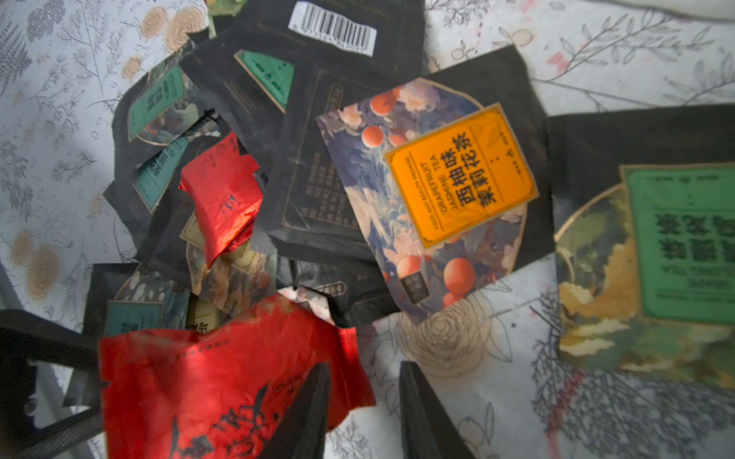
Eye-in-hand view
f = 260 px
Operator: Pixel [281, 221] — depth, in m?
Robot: 0.094 meters.
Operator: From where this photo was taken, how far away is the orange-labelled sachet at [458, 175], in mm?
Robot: 98 millimeters.
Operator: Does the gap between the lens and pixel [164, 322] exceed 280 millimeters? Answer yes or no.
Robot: No.
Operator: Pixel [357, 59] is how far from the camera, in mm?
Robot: 108 millimeters.
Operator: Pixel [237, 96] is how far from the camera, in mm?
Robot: 107 millimeters.
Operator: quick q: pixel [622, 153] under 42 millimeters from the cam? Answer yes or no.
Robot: No.
